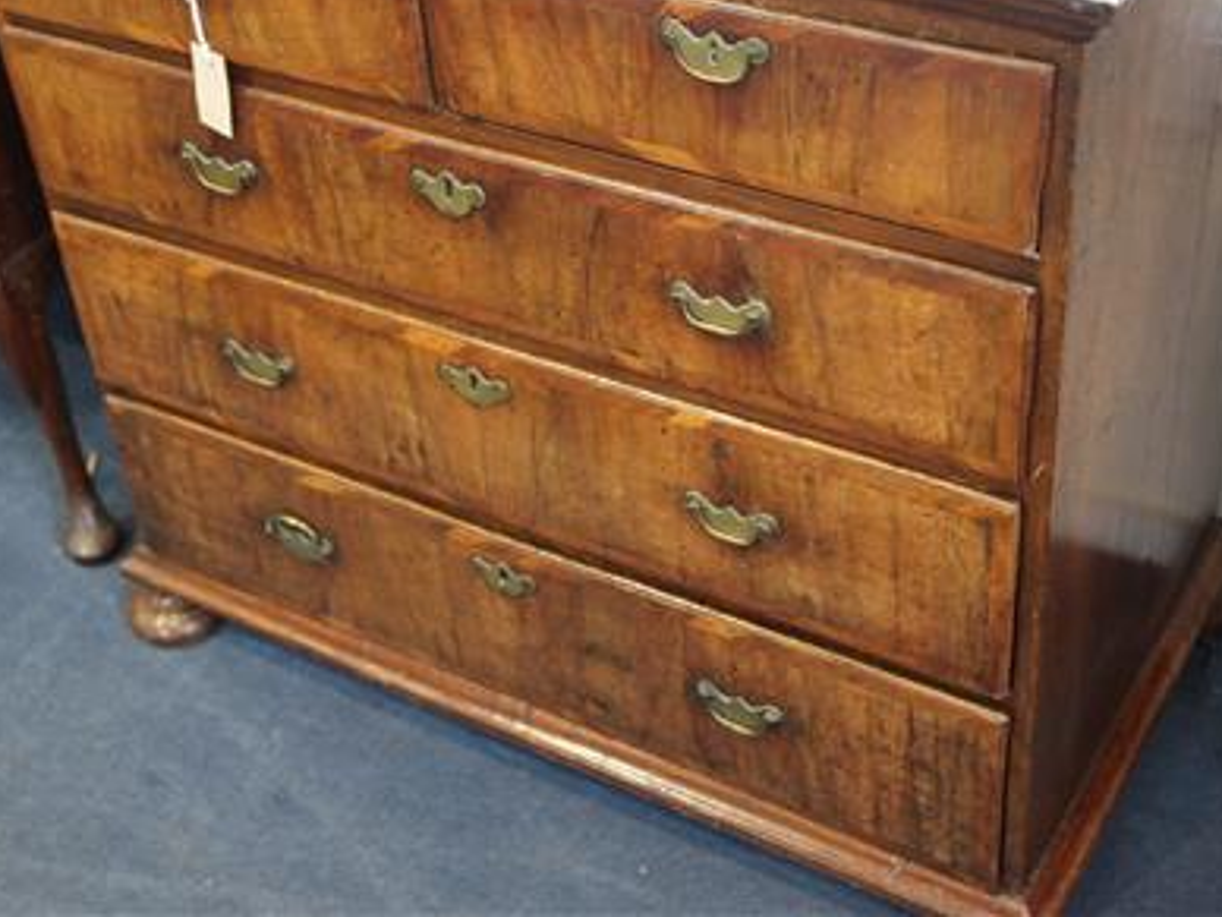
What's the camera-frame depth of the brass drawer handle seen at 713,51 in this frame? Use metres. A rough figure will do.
2.3 m
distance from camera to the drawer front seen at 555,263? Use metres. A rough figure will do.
2.5 m
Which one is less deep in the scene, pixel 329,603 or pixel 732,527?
pixel 732,527
